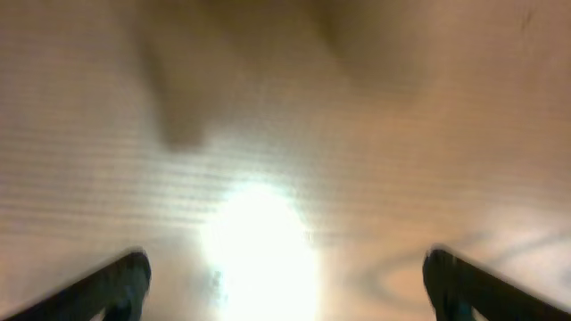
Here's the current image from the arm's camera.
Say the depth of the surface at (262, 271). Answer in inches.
7.6
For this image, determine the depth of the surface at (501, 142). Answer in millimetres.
192
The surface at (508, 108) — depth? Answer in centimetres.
18.4
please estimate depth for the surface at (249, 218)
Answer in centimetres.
18.0
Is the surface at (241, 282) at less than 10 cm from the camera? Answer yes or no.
No.
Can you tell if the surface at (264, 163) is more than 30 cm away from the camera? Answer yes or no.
No.
